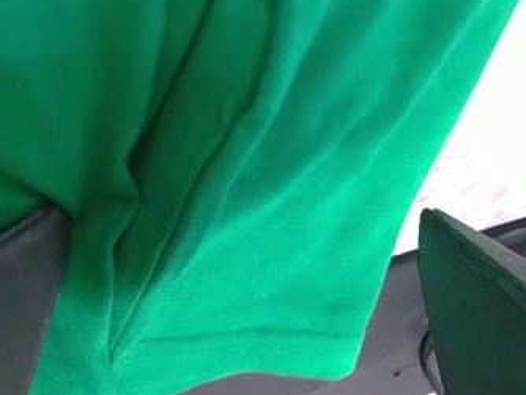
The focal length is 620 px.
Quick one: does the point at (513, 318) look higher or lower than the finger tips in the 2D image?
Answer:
lower
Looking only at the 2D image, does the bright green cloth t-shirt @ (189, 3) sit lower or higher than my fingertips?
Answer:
higher
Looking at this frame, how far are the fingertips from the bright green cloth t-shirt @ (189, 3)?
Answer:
roughly 2.1 in
